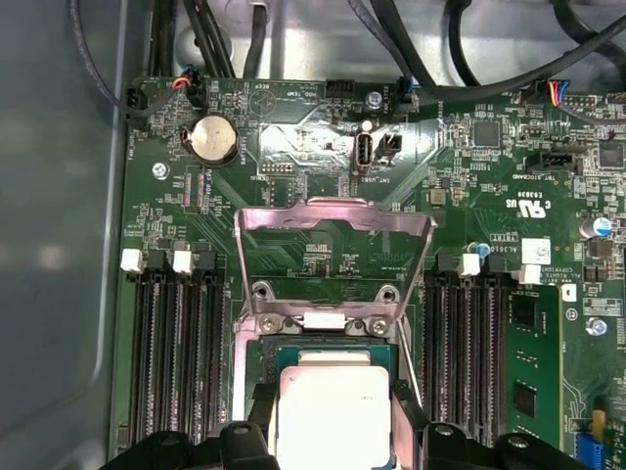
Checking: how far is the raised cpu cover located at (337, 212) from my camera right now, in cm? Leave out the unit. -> 11.5
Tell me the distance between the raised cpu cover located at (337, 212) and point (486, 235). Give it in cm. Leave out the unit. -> 9.1
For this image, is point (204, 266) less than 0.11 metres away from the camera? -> nope
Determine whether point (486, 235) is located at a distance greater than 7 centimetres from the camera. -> yep
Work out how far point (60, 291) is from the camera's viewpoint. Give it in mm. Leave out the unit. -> 133
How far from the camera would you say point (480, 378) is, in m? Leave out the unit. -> 0.163
